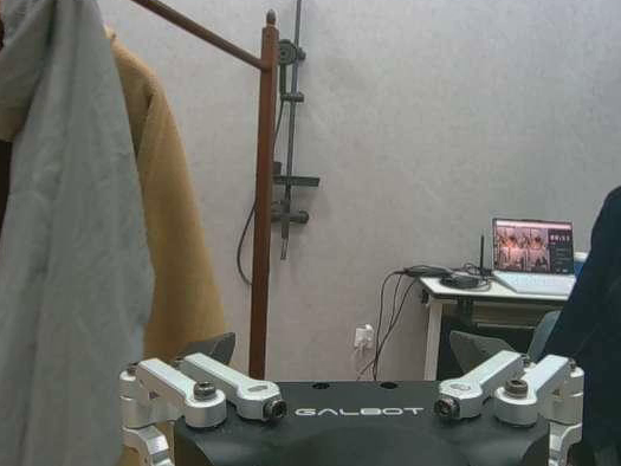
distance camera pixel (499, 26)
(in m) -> About 2.076 m
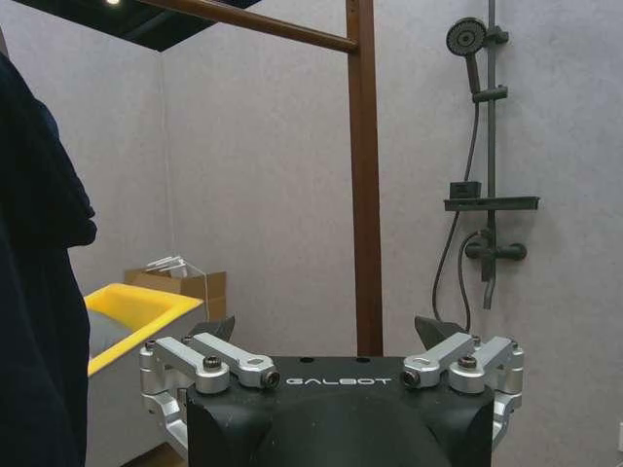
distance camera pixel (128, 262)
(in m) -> About 2.414 m
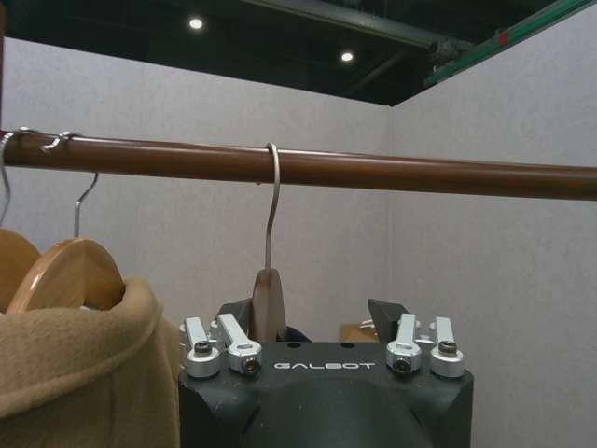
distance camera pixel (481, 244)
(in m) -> About 1.721 m
